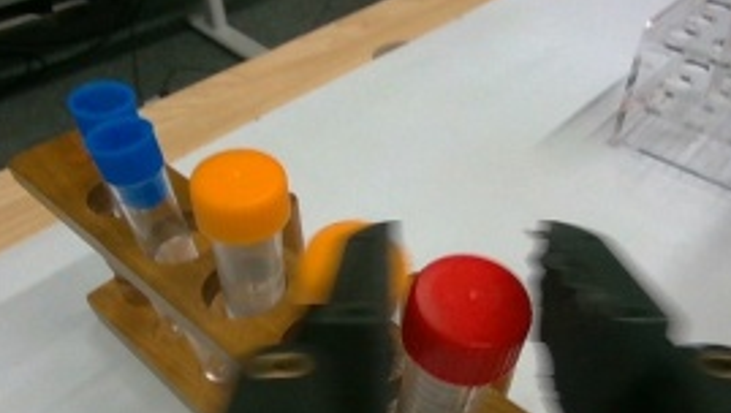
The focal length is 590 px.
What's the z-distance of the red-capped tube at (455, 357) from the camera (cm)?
About 8.4 cm
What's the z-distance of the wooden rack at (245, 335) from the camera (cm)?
About 14.9 cm
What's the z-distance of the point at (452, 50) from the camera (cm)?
About 44.2 cm
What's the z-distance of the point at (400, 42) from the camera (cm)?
About 49.6 cm
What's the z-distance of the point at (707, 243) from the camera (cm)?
About 28.3 cm
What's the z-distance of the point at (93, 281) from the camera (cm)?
About 28.2 cm
